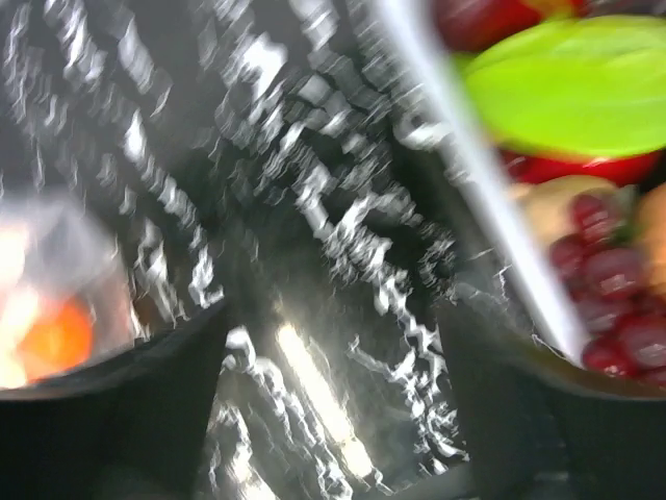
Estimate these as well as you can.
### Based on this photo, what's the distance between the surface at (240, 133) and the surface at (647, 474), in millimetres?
around 320 millimetres

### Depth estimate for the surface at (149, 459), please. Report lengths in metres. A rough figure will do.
around 0.08 metres

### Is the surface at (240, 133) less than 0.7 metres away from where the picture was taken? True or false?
true

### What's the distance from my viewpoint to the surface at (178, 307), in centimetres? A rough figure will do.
around 35 centimetres

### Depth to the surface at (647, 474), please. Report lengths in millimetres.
around 51 millimetres

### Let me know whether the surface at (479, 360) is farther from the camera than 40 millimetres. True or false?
true

